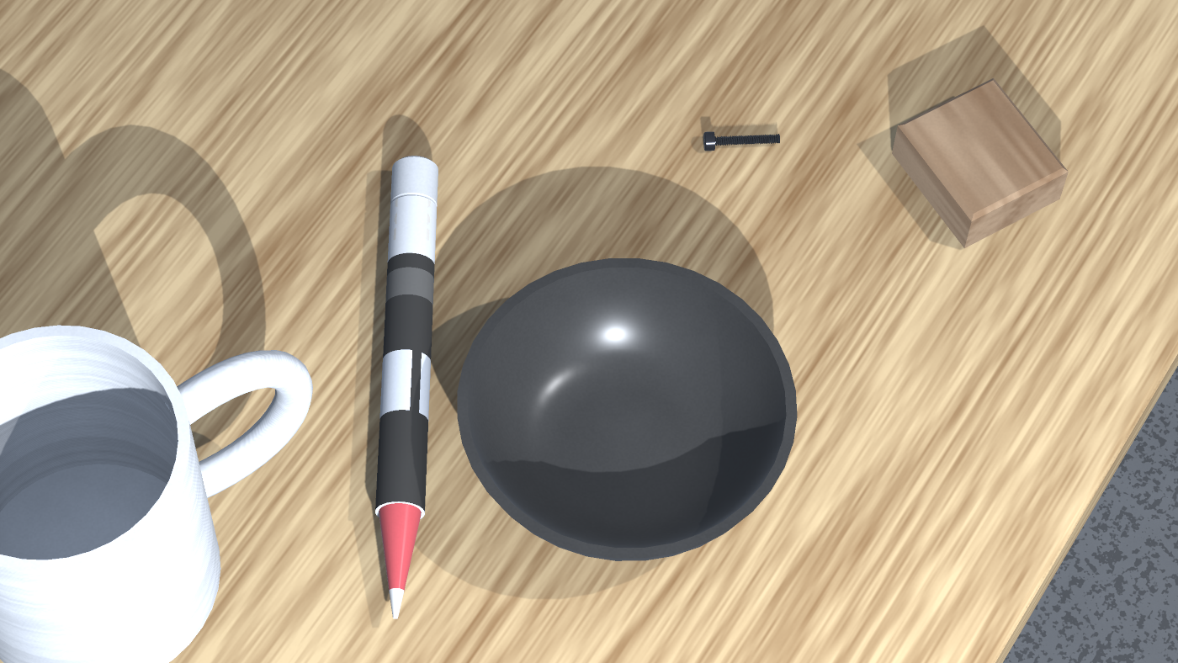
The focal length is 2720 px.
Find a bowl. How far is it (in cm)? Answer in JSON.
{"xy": [627, 409], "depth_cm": 76.3}
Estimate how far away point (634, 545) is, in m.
0.733
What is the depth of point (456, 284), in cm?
78.7
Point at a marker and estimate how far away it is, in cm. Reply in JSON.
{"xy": [406, 366], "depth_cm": 75.8}
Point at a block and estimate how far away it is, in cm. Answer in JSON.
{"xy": [979, 162], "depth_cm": 79.0}
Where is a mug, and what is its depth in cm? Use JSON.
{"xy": [104, 477], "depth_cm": 75.0}
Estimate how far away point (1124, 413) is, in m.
0.770
